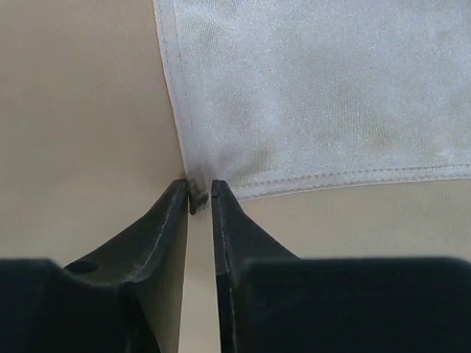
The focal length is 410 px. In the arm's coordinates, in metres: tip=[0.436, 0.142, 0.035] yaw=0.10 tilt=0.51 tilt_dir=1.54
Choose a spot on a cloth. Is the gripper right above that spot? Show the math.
Cloth: pixel (297, 50)
Spot straight below the gripper: (197, 172)
Error right in the image ≈ 0.037 m
Error up in the image ≈ 0.048 m
Image right, in the arm's axes = (cos(yaw), sin(yaw)) = (cos(0.10), sin(0.10)) = (0.995, 0.100)
Image up, in the arm's axes = (-sin(yaw), cos(yaw)) = (-0.100, 0.995)
Move = error right × image right + error up × image up = 0.037 × (0.995, 0.100) + 0.048 × (-0.100, 0.995) = (0.032, 0.051) m
New position = tip + move = (0.436, 0.142) + (0.032, 0.051) = (0.468, 0.193) m
Distance to move = √(0.032² + 0.051²) = 0.060 m
Lined up (within 0.02 m)? 0.060 ≥ 0.02, so no
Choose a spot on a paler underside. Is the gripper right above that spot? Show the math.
Paler underside: pixel (349, 29)
Spot straight below the gripper: (197, 172)
Error right in the image ≈ 0.056 m
Error up in the image ≈ 0.054 m
Image right, in the arm's axes = (cos(yaw), sin(yaw)) = (cos(0.10), sin(0.10)) = (0.995, 0.100)
Image up, in the arm's axes = (-sin(yaw), cos(yaw)) = (-0.100, 0.995)
Move = error right × image right + error up × image up = 0.056 × (0.995, 0.100) + 0.054 × (-0.100, 0.995) = (0.050, 0.059) m
New position = tip + move = (0.436, 0.142) + (0.050, 0.059) = (0.486, 0.201) m
Distance to move = √(0.050² + 0.059²) = 0.077 m
Lined up (within 0.02 m)? 0.077 ≥ 0.02, so no
